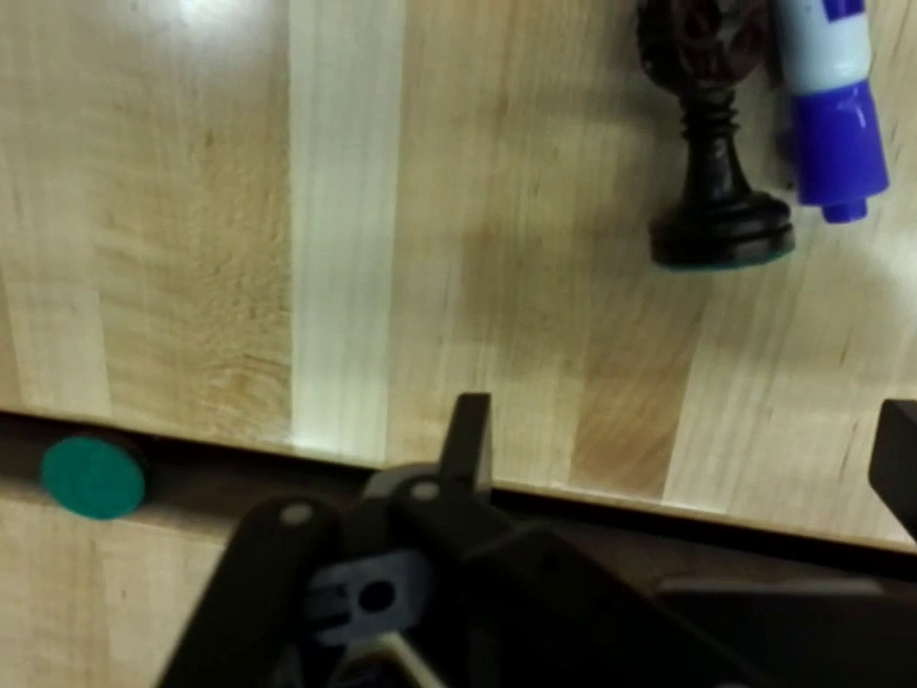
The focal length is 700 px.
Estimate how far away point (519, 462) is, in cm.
19.2
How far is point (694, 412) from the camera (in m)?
0.183
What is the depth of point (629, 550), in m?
0.217
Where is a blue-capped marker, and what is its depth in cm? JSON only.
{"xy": [840, 144], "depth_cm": 14.3}
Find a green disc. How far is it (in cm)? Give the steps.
Pixel: (95, 477)
Endpoints: (39, 469), (146, 485)
Size in pixels = √((146 − 39)² + (485 − 469)²) = 108 px
Actual size ≈ 3.0 cm
Depth = focal length × actual size / size in pixels = 700 × 3.0 / 108 = 19.4 cm
